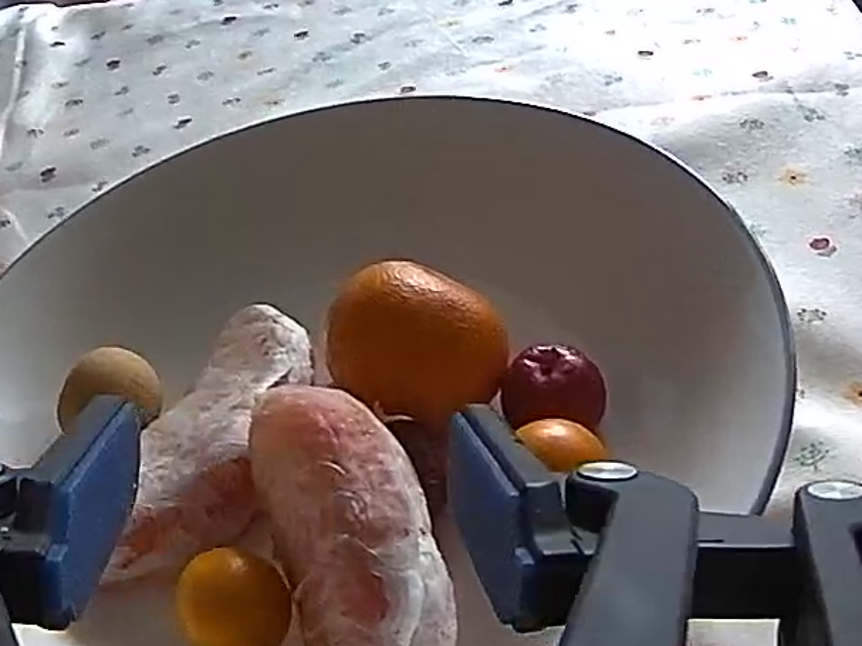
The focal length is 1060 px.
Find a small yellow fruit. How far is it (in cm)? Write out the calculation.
Pixel: (128, 362)
Opposite edges: (61, 390), (160, 383)
Size in pixels = √((160 − 61)² + (390 − 383)²) = 99 px
True size ≈ 2.6 cm
Distance = focal length × true size ÷ size in pixels = 1060 × 2.6 ÷ 99 = 27.8 cm
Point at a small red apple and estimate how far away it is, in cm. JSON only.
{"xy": [546, 382], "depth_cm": 22.4}
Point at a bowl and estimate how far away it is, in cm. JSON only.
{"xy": [585, 234], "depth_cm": 26.4}
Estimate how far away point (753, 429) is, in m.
0.187
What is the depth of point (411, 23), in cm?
43.4
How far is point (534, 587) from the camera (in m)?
0.089
